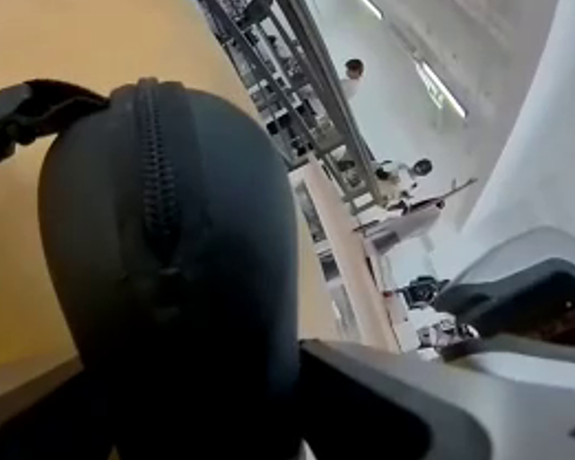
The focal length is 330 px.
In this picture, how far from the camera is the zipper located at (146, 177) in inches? 2.5 inches
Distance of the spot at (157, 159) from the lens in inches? 2.5 inches
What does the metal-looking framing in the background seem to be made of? The grey framing looks like it is made of metal bars.
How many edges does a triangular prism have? A triangular prism has nine edges.
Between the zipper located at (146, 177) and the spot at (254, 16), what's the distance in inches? 191.5 inches
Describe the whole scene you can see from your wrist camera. A dark, rounded case fills much of the near view, against a yellowish-tan surface and between the dark parts of the gripper. Behind it, the view is tilted and shows a bright indoor space with metal framing, assorted equipment, ceiling lights and a dark-haired person in the background.
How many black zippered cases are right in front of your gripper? Just one.
